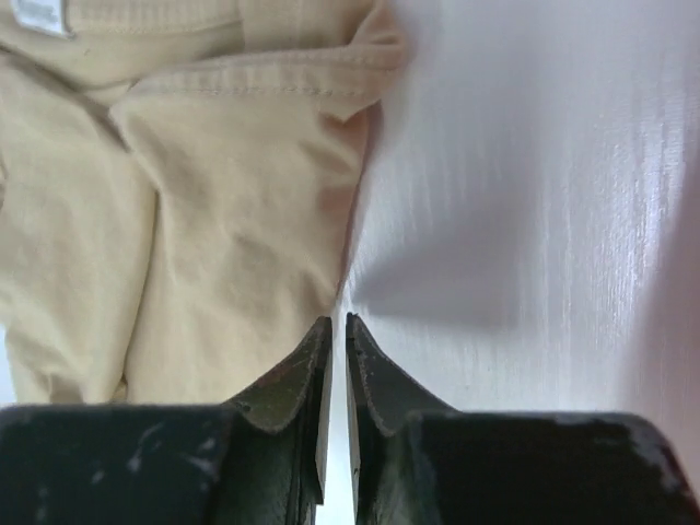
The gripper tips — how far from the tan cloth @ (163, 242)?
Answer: 8.5 centimetres
